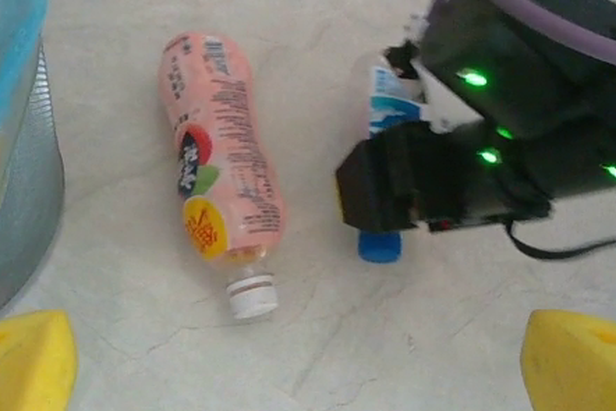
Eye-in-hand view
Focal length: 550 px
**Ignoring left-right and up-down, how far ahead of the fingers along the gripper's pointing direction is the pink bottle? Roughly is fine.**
about 22cm

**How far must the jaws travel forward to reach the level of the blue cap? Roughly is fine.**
about 24cm

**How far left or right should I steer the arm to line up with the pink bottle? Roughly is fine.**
4cm to the left

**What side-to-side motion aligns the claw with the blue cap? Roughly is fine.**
6cm to the right

